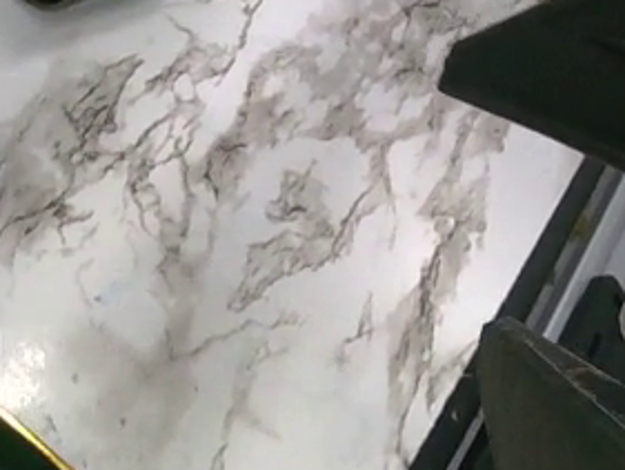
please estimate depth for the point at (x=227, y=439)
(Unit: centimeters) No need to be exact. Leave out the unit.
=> 33
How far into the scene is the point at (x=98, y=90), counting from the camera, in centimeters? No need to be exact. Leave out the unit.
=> 31
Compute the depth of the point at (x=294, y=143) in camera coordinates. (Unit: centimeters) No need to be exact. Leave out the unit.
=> 37
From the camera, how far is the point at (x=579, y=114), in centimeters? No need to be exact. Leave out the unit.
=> 19
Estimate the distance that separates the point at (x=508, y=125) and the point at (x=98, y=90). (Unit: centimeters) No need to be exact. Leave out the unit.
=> 23
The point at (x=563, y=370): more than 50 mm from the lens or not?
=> Yes.
